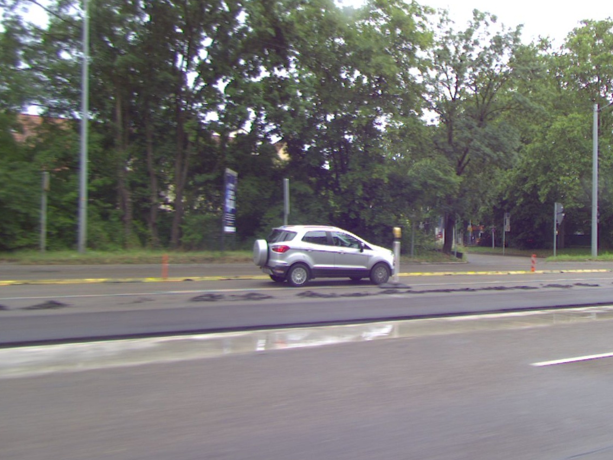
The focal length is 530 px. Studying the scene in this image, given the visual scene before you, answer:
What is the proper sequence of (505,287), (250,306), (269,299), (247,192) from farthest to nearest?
(247,192), (505,287), (269,299), (250,306)

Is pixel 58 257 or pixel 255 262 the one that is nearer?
pixel 255 262

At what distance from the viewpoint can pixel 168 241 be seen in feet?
83.0

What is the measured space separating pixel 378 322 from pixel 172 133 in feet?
63.5

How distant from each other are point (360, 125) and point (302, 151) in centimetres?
356

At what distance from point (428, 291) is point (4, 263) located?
14672 mm

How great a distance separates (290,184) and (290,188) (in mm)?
889

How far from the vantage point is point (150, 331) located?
8.16 meters

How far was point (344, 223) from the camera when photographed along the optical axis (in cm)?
3143

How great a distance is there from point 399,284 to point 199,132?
1835cm

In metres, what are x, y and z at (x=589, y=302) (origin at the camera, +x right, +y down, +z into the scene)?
(6.58, 1.63, 11.60)

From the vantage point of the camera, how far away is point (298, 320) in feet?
30.0

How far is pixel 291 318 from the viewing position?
9.21m

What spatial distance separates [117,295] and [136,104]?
15.9 metres

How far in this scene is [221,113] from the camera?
29786mm

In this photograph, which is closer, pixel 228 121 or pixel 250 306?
pixel 250 306

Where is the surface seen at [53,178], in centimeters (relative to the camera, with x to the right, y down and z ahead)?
(-1062, -208, 2469)

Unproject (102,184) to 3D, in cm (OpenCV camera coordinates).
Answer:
(-991, -213, 2818)

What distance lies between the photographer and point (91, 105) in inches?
1107

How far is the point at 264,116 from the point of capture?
26507mm

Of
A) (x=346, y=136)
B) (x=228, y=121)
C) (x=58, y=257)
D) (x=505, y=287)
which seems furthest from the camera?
(x=346, y=136)

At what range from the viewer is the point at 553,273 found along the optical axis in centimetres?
1895
